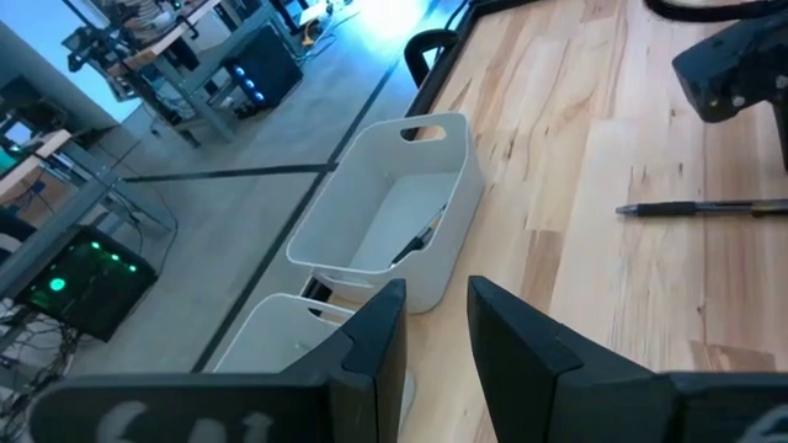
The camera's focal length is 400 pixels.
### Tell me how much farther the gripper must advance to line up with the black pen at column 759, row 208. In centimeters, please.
17.9 centimeters

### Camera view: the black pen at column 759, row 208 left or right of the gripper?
Right

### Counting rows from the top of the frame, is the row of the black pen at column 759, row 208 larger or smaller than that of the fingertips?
Smaller

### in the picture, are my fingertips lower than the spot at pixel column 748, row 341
No

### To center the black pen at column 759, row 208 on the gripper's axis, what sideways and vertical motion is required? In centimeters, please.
25.3 centimeters right; 3.1 centimeters down

